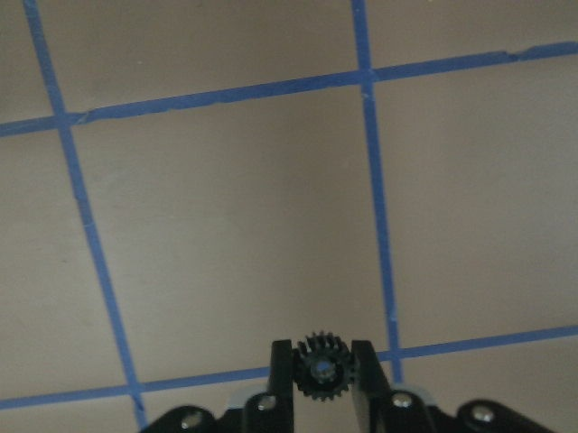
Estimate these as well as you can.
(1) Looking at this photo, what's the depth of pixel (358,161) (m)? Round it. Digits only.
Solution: 0.33
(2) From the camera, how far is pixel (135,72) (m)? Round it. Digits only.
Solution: 0.32
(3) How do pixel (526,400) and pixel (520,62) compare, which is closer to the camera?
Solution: pixel (520,62)
